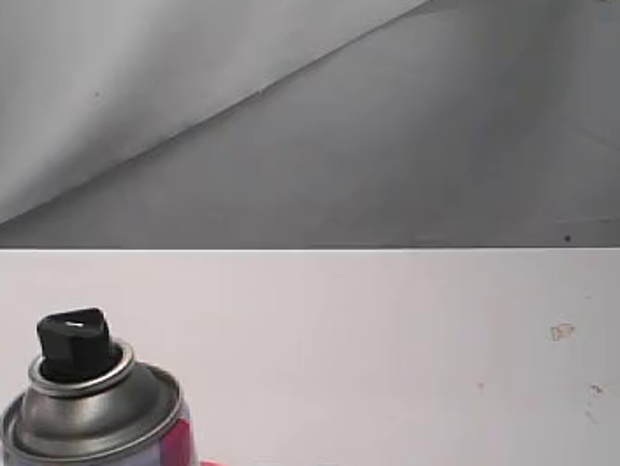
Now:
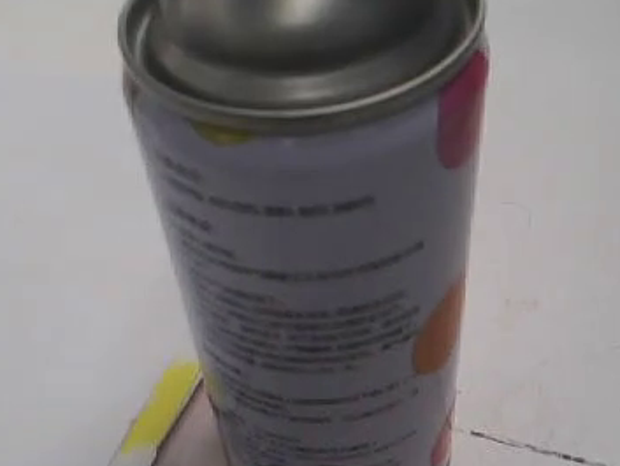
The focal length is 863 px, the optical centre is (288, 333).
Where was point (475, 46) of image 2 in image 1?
[178, 414]
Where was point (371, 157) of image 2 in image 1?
out of view
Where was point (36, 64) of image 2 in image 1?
out of view
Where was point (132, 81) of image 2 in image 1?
[6, 452]
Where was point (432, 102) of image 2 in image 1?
[156, 444]
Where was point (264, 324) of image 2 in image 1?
out of view
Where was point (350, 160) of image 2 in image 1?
out of view
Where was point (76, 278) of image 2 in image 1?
out of view
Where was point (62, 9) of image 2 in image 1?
out of view
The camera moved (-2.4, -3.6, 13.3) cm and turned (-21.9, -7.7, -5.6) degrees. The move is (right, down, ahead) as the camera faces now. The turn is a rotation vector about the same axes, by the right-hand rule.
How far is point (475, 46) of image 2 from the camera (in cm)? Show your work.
Same point in image 1: (178, 414)
Lens distortion: small
Without the rotation = (178, 414) rotated by (21.9, 7.7, 5.6) degrees = (303, 72)
Disparity in x = 303 - 475 = -172 px
Pixels from centre = 303 - 288 = 15 px
Depth = (focal length * move right - pixels from centre * move ahead) / disparity = (863 * (-2.4) - 15 * 13.3) / (-172) = (-2071.2 - 199.5) / (-172) = -2270.7 / (-172) = 13.2 cm
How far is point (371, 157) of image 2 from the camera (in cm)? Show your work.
Same point in image 1: out of view, so can't triangulate
Estimated depth ≈ 12.7 cm
